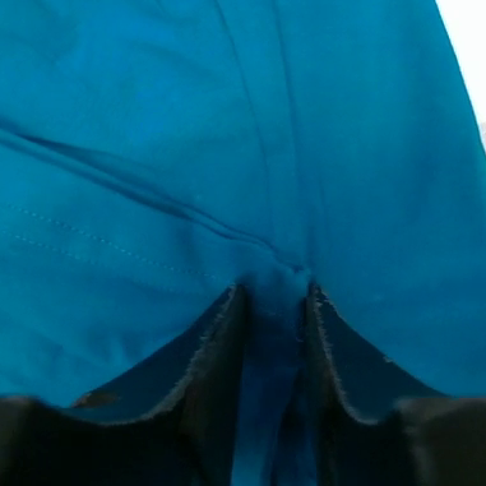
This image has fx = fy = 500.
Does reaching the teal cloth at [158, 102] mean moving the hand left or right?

left

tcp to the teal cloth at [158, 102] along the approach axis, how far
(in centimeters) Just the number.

4.0

